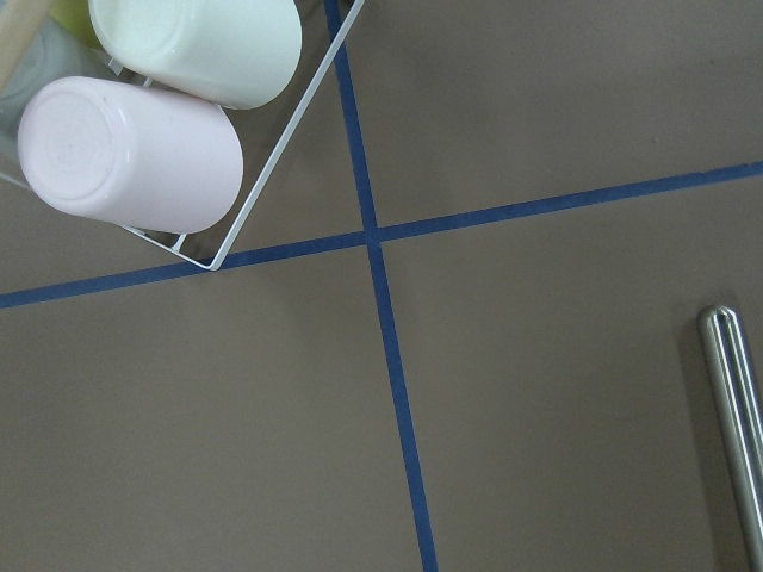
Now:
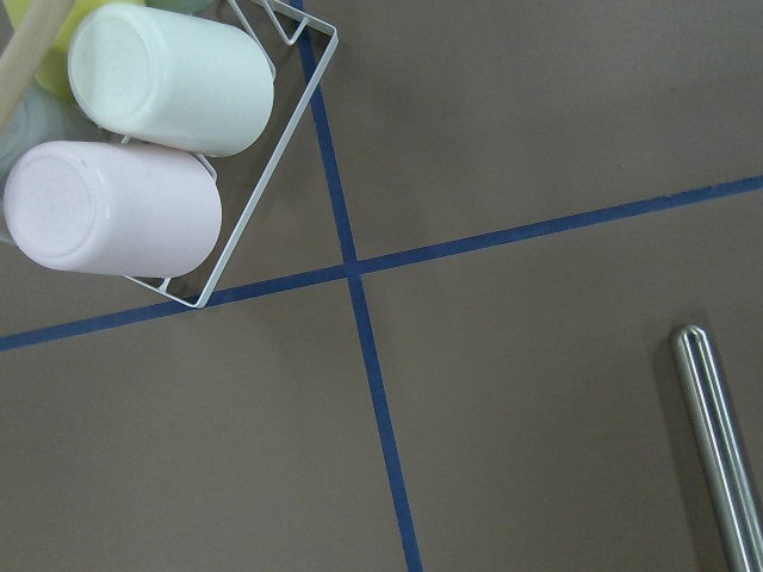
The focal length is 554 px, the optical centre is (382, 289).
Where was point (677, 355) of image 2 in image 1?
[705, 336]
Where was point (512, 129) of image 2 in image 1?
[543, 96]
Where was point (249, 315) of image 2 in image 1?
[265, 279]
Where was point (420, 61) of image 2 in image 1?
[450, 22]
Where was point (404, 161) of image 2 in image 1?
[430, 126]
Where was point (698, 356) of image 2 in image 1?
[726, 337]
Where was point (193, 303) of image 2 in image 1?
[207, 264]
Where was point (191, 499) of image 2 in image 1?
[199, 466]
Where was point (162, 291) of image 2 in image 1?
[175, 251]
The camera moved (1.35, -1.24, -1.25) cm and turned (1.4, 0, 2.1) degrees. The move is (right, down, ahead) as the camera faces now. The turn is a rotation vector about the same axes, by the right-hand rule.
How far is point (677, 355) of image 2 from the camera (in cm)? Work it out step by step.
In image 1: (705, 336)
Lens distortion: small
Corrected for the turn = (705, 336) rotated by (-1.4, 0, -2.1) degrees = (707, 338)
Disparity in x = 707 - 677 = 30 px
Pixels from centre = 707 - 382 = 325 px
Depth = (focal length * move right - pixels from centre * move ahead) / disparity = (554 * 1.35 - 325 * (-1.25)) / 30 = (747.9 - (-406.25)) / 30 = 1154.15 / 30 = 38.5 cm
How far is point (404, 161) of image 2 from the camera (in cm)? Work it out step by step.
In image 1: (430, 126)
Lens distortion: small
Corrected for the turn = (430, 126) rotated by (-1.4, 0, -2.1) degrees = (424, 139)
Disparity in y = 139 - 161 = -22 px
Pixels from centre = 139 - 289 = -150 px
Depth = (focal length * move down - pixels from centre * move ahead) / disparity = (554 * (-1.24) - (-150) * (-1.25)) / (-22) = (-686.96 - 187.5) / (-22) = -874.46 / (-22) = 39.7 cm
